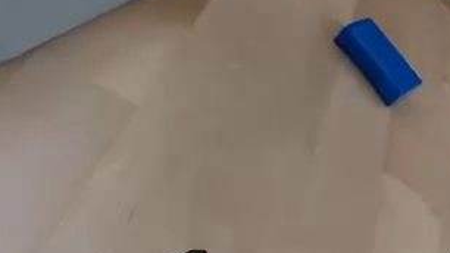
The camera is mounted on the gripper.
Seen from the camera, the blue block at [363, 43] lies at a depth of 331 millimeters.
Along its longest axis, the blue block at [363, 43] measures 62 millimeters.
